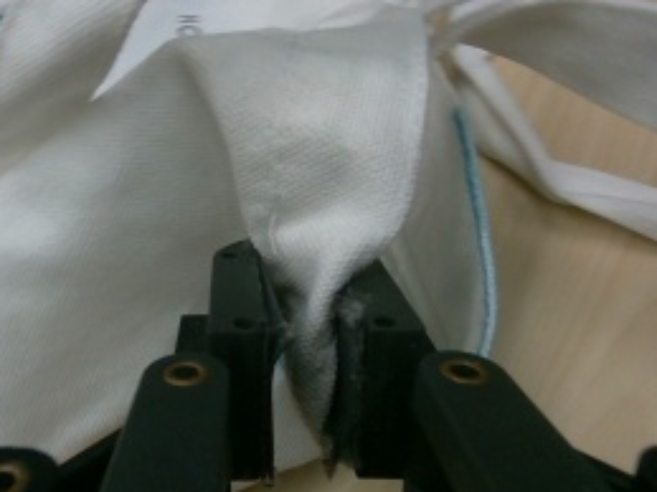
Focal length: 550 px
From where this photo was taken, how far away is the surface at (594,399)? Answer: 14.9 centimeters
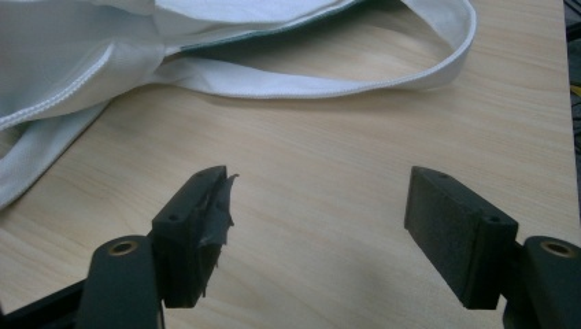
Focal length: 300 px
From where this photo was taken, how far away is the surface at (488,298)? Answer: 7.1 centimeters
